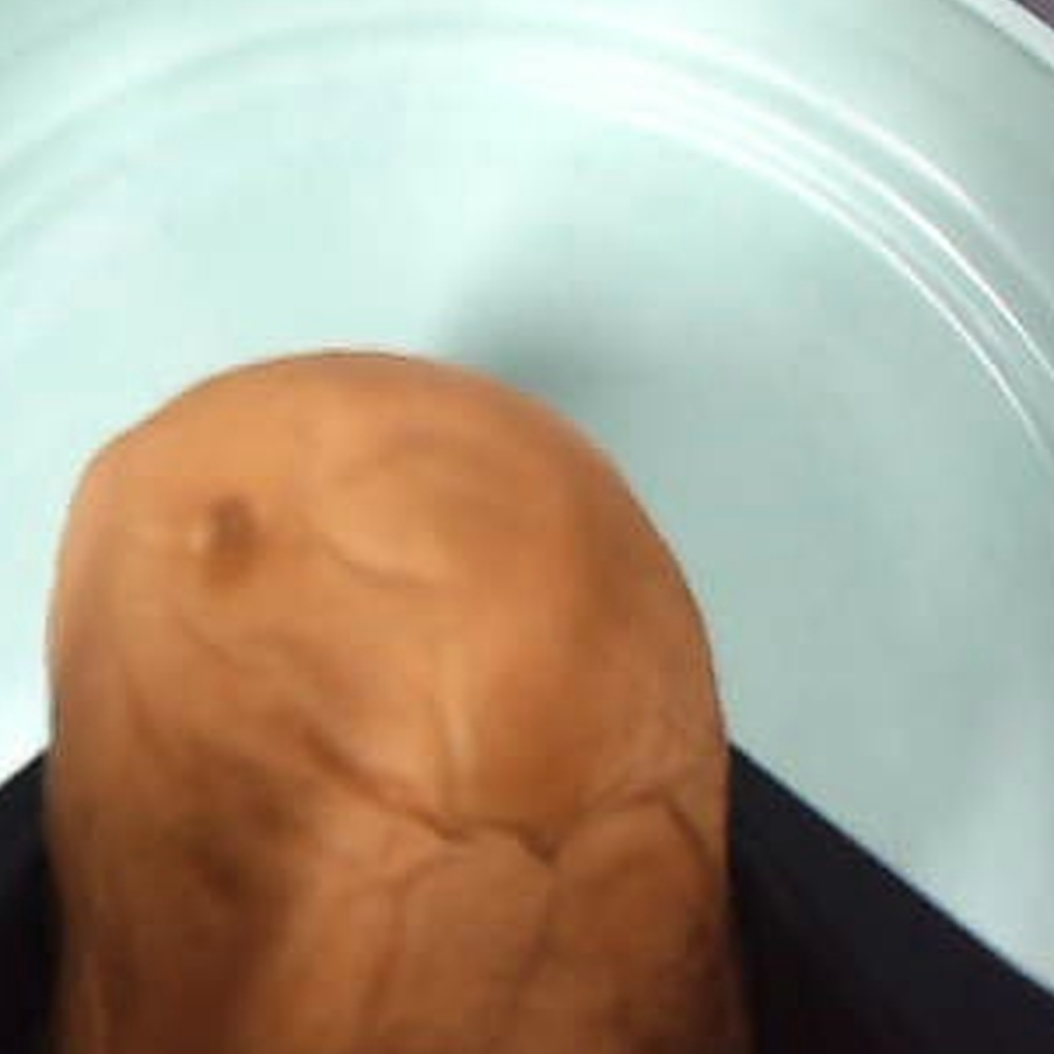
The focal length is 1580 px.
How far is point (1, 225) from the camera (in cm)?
18.7
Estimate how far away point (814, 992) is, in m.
0.093
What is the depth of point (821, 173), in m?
0.185
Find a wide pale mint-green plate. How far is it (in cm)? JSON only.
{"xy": [597, 120], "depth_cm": 18.8}
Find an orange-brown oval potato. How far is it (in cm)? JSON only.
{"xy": [400, 996], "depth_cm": 8.9}
